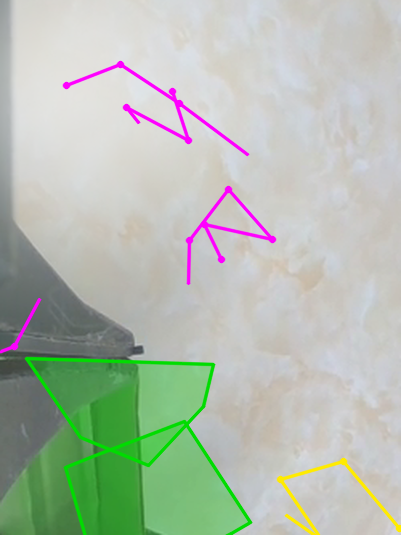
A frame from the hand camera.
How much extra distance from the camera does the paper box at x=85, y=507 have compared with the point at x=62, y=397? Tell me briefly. Approximately 2.4 inches.
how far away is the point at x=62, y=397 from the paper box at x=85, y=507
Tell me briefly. Looks like 2.9 inches.
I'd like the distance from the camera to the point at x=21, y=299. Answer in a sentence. I'd estimate 3.3 inches.
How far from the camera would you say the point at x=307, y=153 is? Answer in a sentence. That's 12.6 inches.
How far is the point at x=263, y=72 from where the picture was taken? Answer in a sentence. The depth is 11.6 inches.
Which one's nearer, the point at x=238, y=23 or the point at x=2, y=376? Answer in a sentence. The point at x=2, y=376 is closest.
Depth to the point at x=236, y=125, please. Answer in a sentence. That's 11.3 inches.
